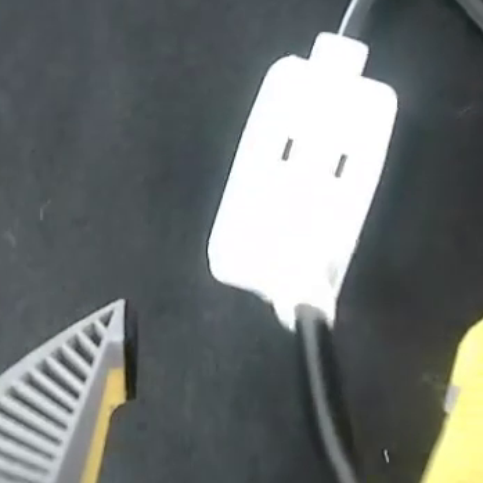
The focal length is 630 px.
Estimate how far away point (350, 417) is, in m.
0.159
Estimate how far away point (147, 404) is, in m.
0.160
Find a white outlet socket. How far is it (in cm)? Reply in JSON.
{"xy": [303, 190], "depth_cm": 13.0}
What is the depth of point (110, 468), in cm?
16.2
